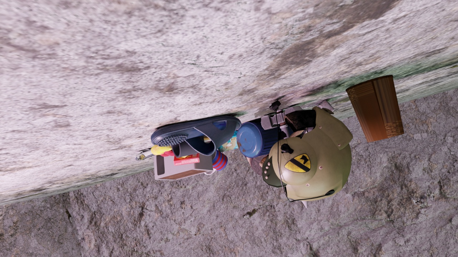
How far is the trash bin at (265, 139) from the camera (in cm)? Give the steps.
Endpoints: (238, 146), (292, 131)
True size: about 21.0 cm
Size in pixels = sqrt((292 - 238)^2 + (146 - 131)^2) = 56 px
Focal length: about 330 px
Depth = focal length * true size / size in pixels = 330 * 21.0 / 56 = 123.8 cm
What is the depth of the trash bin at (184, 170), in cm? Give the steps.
Endpoints: (154, 169), (212, 163)
True size: about 24.0 cm
Size in pixels = sqrt((212 - 154)^2 + (169 - 163)^2) = 58 px
Depth = focal length * true size / size in pixels = 330 * 24.0 / 58 = 136.6 cm
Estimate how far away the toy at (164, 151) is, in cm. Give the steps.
Endpoints: (150, 150), (173, 151)
True size: about 7.8 cm
Size in pixels = sqrt((173 - 150)^2 + (151 - 150)^2) = 23 px
Depth = focal length * true size / size in pixels = 330 * 7.8 / 23 = 111.9 cm
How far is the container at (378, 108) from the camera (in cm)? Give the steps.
Endpoints: (368, 80), (382, 139)
True size: about 17.8 cm
Size in pixels = sqrt((382 - 368)^2 + (139 - 80)^2) = 61 px
Depth = focal length * true size / size in pixels = 330 * 17.8 / 61 = 96.3 cm
